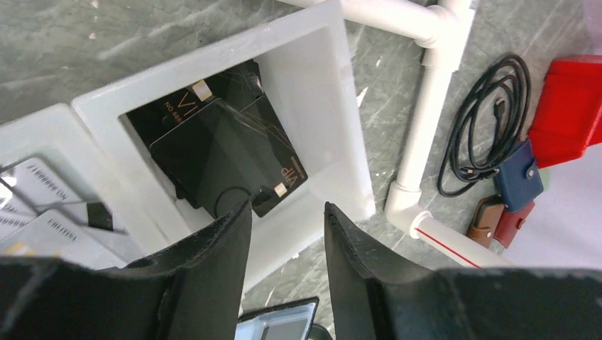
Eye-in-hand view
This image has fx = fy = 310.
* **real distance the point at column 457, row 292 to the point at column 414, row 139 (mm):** 302
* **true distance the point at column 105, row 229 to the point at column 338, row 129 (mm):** 157
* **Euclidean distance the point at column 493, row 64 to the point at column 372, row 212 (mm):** 294
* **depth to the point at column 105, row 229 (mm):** 189
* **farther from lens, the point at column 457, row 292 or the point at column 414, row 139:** point at column 414, row 139
